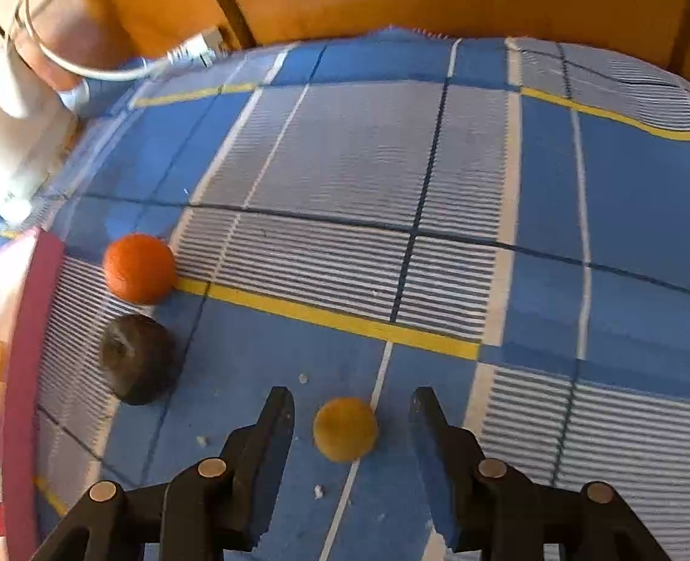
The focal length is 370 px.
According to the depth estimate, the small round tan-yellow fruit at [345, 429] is twelve centimetres from the camera.
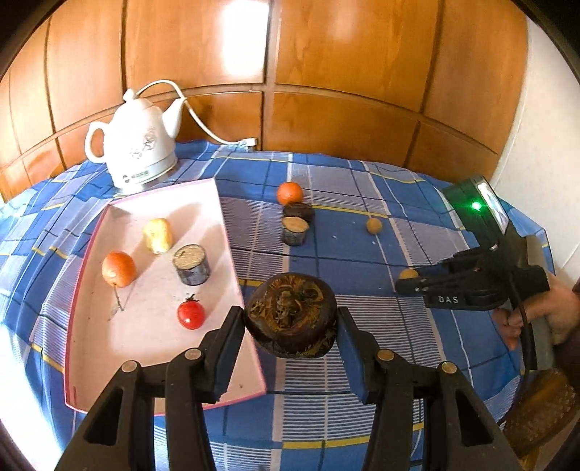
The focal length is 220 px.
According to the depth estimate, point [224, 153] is forty-six centimetres from the camera.
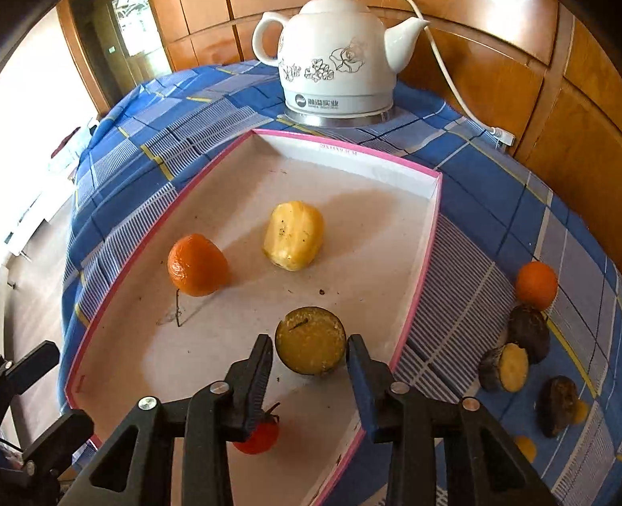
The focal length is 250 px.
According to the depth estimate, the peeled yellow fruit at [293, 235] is fifteen centimetres from the camera.
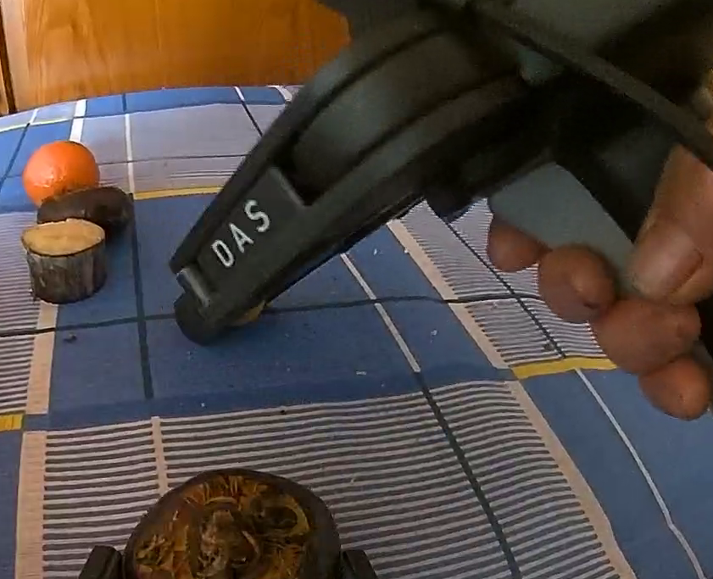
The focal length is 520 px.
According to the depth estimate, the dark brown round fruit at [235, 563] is nine centimetres from the camera.
